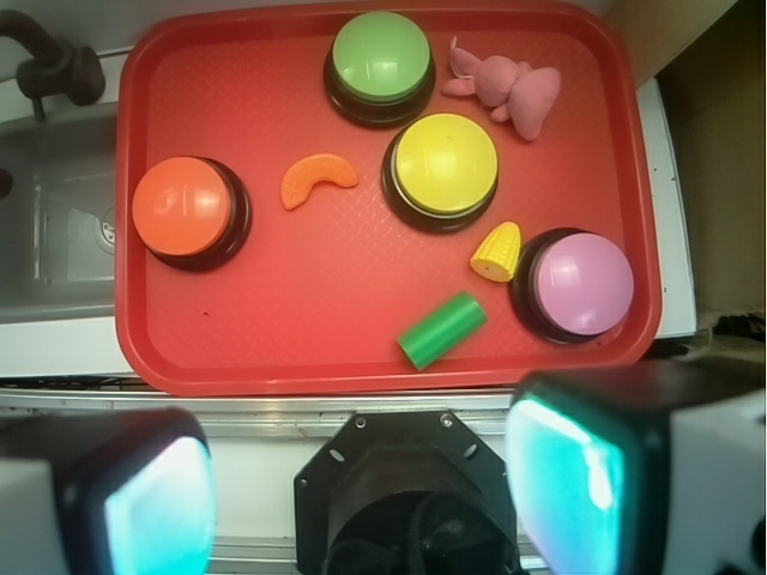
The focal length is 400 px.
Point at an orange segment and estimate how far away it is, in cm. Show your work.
Pixel: (315, 168)
Edges: (281, 189), (350, 164)
Apparent size = sqrt((350 - 281)**2 + (189 - 164)**2) = 73 px
Actual size ~ 5.5 cm
Depth = focal length * actual size / apparent size = 400 * 5.5 / 73 = 30.1 cm
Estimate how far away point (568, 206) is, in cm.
31.1
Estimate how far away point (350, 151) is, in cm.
31.1
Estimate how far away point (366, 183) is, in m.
0.309
